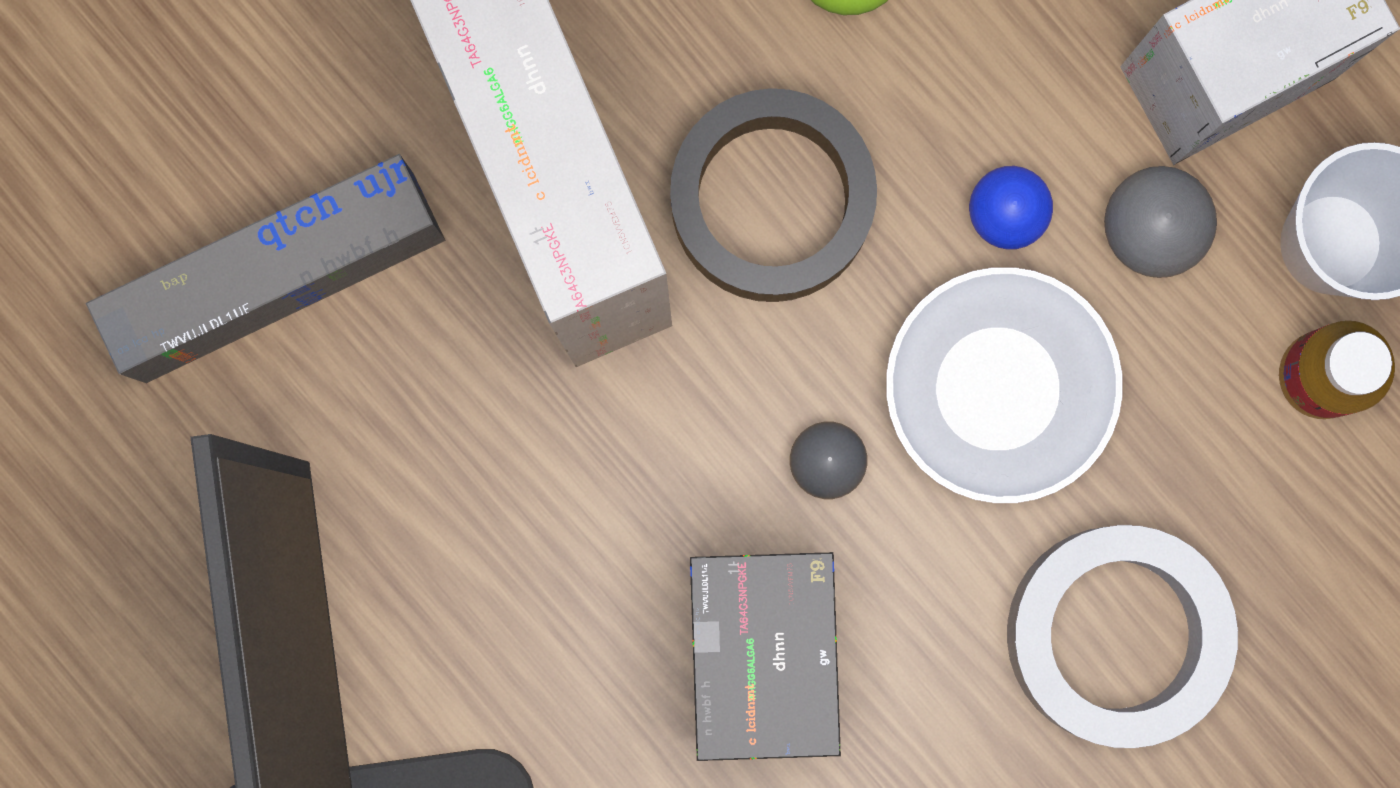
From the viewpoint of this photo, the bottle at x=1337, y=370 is 1.61 meters away.
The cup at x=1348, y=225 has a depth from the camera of 1.71 meters.
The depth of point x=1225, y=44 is 1.55 meters.
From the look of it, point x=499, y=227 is 1.71 meters from the camera.
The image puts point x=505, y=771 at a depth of 1.69 meters.
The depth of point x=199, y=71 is 1.72 meters.
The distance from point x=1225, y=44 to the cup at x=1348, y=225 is 0.19 meters.
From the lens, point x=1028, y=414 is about 1.70 meters away.
